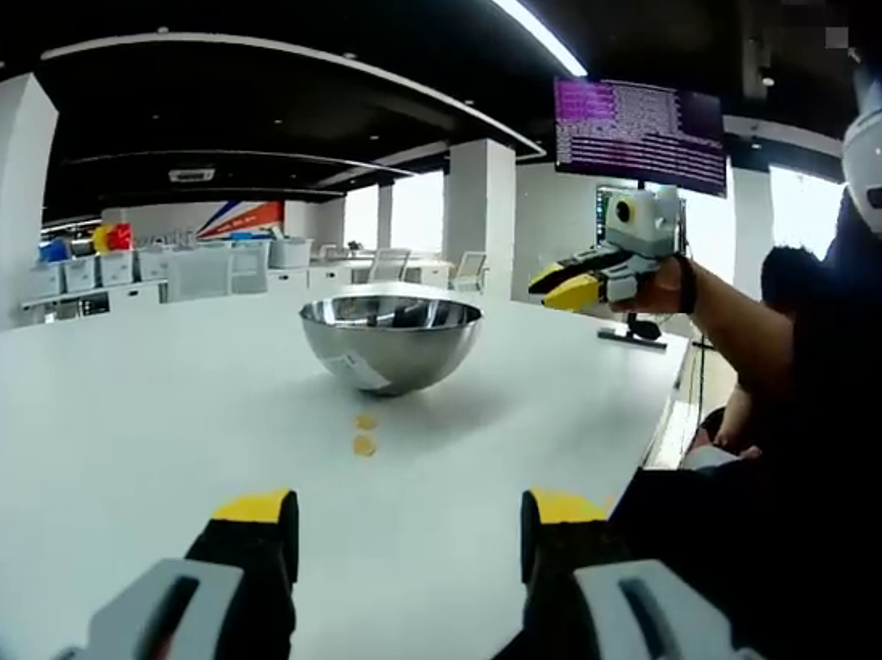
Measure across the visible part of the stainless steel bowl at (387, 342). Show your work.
Physical span ≈ 15.9 cm
Edges: (307, 339), (469, 348)
Span in pixels = √((469 - 307)² + (348 - 339)²) = 162 px
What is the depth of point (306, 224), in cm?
655.3
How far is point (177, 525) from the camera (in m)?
0.147
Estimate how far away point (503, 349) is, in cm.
55.0
